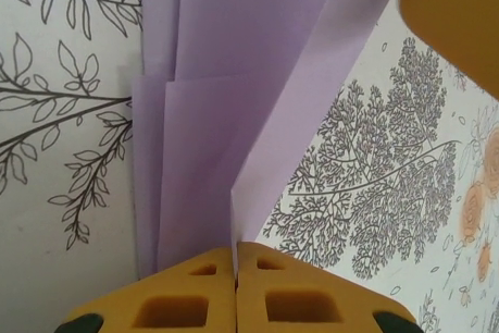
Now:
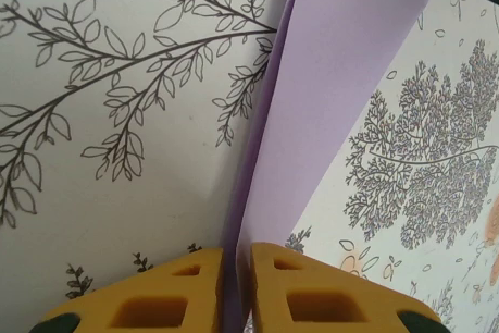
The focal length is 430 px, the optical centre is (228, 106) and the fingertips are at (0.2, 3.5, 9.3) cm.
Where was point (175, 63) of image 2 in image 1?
out of view
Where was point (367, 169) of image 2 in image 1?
[291, 212]
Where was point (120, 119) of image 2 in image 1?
out of view
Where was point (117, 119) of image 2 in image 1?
out of view
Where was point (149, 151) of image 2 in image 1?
out of view
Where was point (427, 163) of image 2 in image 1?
[370, 183]
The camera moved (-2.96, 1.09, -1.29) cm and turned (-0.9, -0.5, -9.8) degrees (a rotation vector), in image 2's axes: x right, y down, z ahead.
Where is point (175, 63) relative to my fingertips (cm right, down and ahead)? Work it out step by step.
In image 1: out of view, so can't triangulate
Depth by eye: about 8.0 cm
Right of the camera = (x - centre x) * depth / focal length = (175 - 228) * 8.0 / 430 = -1.0 cm
Down from the camera = (y - centre y) * depth / focal length = (63 - 106) * 8.0 / 430 = -0.8 cm
Offset = (right, down, depth) - fingertips = (-1.0, -0.8, 8.0) - (0.2, 3.5, 9.3) = (-1.2, -4.3, -1.3) cm
Between the fingers? no
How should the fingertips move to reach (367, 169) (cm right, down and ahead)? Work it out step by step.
In image 1: (291, 212)
Lens distortion: small
With the camera's turn undone = (291, 212) rotated by (0.9, 0.5, 9.8) degrees = (276, 214)
Shift in x = 276 - 367 = -91 px
Pixels from centre = 276 - 228 = 48 px
Depth = (focal length * move right - pixels from centre * move ahead) / shift = (430 * (-2.96) - 48 * (-1.29)) / (-91) = (-1272.8 - (-61.92)) / (-91) = -1210.88 / (-91) = 13.3 cm
Right of the camera = (x - centre x) * depth / focal length = (367 - 228) * 13.3 / 430 = 4.3 cm
Down from the camera = (y - centre y) * depth / focal length = (169 - 106) * 13.3 / 430 = 1.9 cm
Offset = (right, down, depth) - fingertips = (4.3, 1.9, 13.3) - (0.2, 3.5, 9.3) = (4.1, -1.6, 4.0) cm
Between the fingers? no
